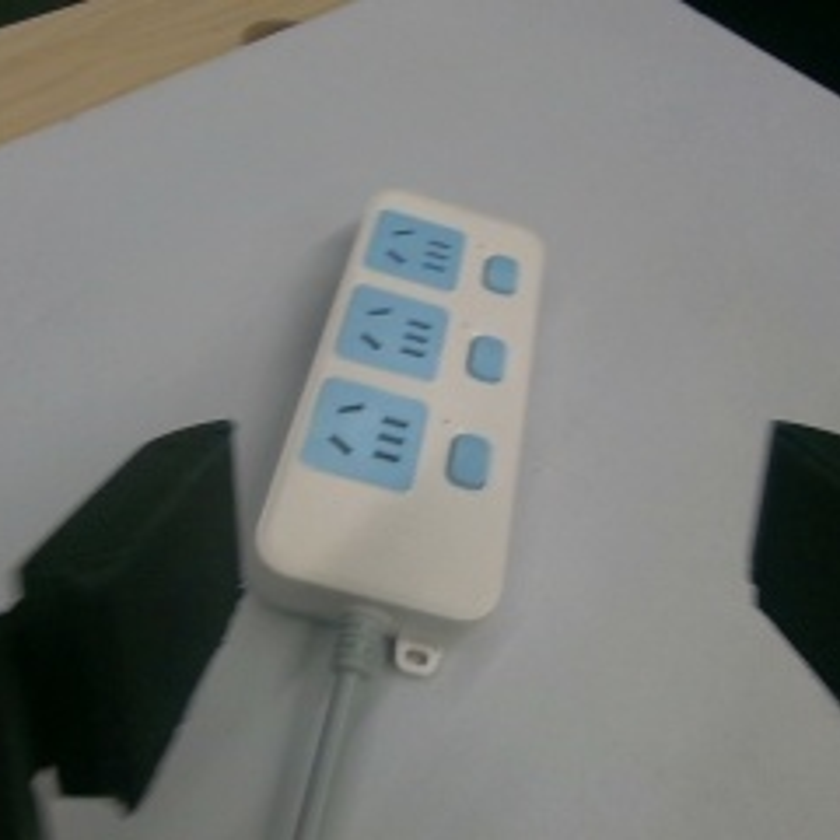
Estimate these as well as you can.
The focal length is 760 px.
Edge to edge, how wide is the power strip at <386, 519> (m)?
That'd be about 0.070 m.

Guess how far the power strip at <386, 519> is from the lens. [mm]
The depth is 220 mm.

